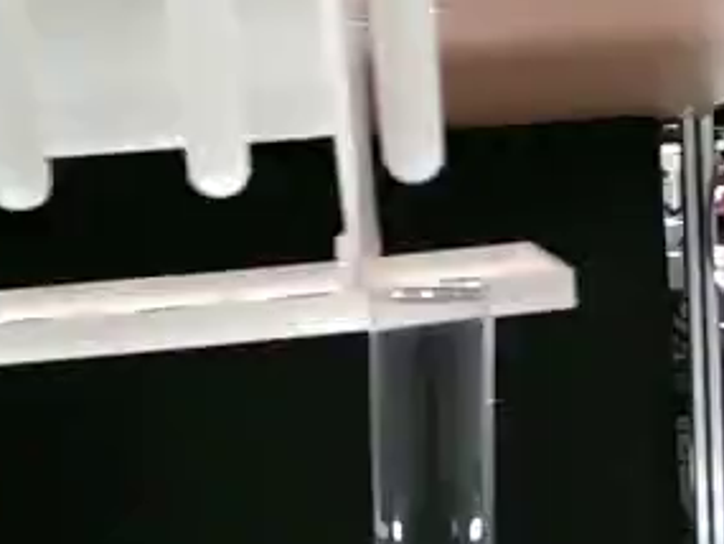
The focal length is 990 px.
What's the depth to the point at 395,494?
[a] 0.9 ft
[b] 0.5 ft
b
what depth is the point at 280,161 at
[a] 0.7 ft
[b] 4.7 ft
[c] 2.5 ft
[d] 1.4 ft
b
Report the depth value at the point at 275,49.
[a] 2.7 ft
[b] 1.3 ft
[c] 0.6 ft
c
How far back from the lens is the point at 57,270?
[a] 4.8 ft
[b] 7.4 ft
a
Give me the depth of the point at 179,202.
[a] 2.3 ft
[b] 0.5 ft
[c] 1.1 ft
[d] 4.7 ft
d
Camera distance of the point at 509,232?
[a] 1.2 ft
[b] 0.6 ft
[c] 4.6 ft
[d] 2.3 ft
c
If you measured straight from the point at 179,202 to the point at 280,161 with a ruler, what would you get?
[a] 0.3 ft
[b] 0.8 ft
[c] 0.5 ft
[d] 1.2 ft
c
